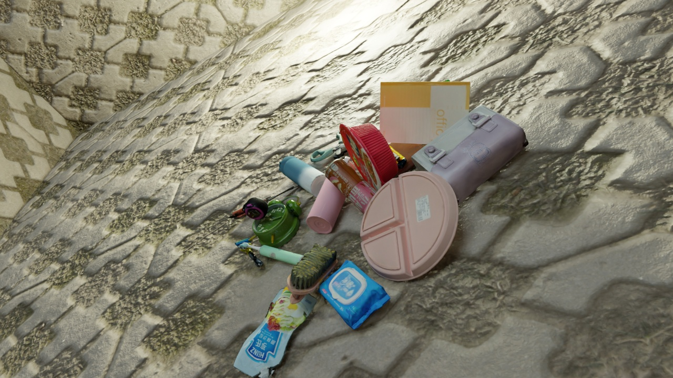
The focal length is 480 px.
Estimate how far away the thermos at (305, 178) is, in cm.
131.2
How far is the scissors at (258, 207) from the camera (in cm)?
131.1
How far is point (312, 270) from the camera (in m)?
0.94
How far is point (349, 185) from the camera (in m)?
1.07
